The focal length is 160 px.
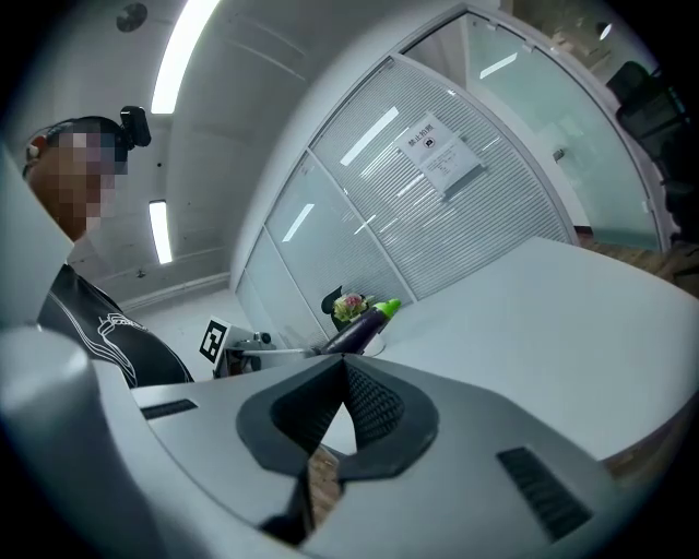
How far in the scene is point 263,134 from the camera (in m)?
1.607

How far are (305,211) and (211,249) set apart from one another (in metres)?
2.581

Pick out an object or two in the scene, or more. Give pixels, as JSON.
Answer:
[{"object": "eggplant", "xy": [360, 325]}]

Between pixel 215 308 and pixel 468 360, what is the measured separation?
13.790 ft

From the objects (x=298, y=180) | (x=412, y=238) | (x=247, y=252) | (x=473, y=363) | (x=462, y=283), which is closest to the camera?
(x=473, y=363)

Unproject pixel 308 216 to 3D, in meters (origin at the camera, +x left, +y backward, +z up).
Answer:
(0.392, -1.540, 0.586)

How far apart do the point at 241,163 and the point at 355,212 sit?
226.0cm

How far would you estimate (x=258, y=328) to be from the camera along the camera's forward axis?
3.018m

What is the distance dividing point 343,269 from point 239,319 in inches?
121.30

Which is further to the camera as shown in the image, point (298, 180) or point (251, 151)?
point (251, 151)

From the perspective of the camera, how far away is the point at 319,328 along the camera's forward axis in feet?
6.177

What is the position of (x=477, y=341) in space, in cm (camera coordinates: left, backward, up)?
(-36.8, -38.3, -18.5)

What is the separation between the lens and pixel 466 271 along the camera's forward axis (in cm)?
91.5

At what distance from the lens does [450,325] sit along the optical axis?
22.12 inches

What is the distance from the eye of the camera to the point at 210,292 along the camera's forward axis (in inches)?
122.15

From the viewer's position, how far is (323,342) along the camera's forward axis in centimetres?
191.4

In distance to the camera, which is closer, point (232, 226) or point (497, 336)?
point (497, 336)

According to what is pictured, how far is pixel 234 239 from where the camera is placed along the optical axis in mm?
2650
